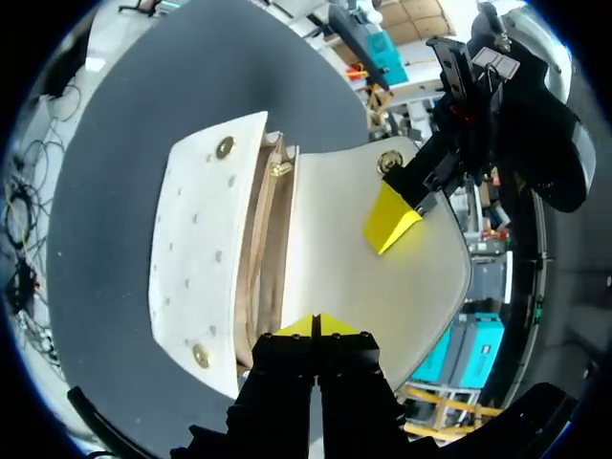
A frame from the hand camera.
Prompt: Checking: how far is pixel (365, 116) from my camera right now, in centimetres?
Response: Somewhere near 65.4 centimetres.

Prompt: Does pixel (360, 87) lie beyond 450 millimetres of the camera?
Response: Yes.

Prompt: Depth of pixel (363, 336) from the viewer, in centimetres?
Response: I'd estimate 7.9 centimetres.

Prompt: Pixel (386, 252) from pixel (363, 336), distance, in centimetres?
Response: I get 5.5 centimetres.

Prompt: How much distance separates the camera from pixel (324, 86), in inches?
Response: Maybe 17.2 inches.

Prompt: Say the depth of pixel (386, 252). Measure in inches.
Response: Looks like 4.6 inches.

